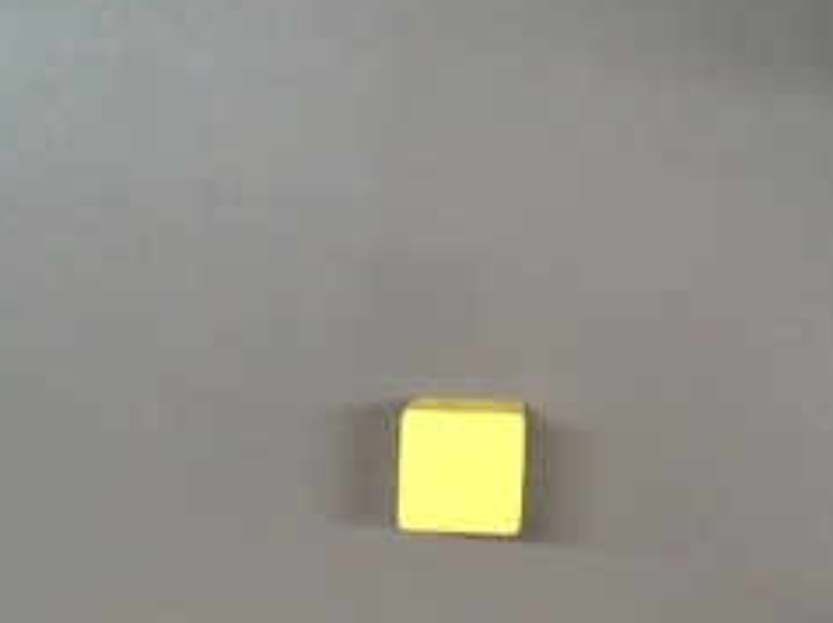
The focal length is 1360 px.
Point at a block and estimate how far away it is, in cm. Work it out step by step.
Position in the image: (460, 470)
Edge pixels: (461, 537), (466, 401)
Size in the image = √((466 − 461)² + (537 − 401)²) = 136 px
Real size ≈ 5.5 cm
Depth = focal length × real size ÷ size in the image = 1360 × 5.5 ÷ 136 = 55.0 cm
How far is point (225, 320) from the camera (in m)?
0.588
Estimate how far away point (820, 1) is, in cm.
56.5
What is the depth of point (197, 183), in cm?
57.9
